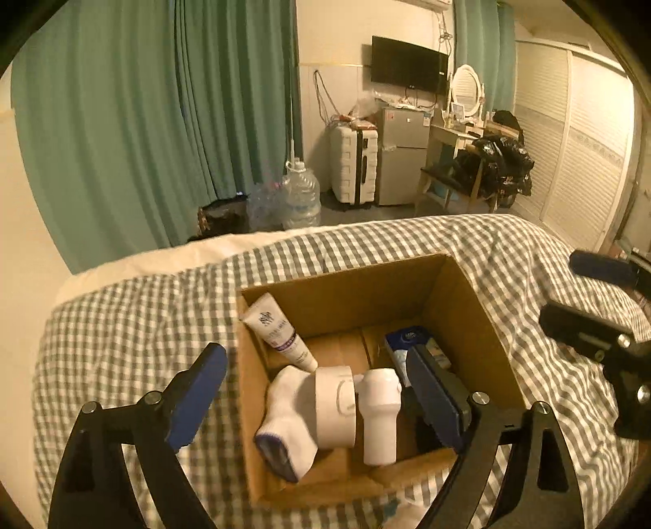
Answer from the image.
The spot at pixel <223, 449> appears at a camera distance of 203 mm.
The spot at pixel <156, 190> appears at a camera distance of 1101 mm.
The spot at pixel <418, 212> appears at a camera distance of 1880 mm.
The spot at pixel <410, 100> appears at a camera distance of 1619 mm.
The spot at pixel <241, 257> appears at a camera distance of 402 mm.
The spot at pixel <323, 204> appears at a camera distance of 1942 mm.
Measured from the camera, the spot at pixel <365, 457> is 194 mm away.
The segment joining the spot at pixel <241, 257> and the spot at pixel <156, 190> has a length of 1116 mm.
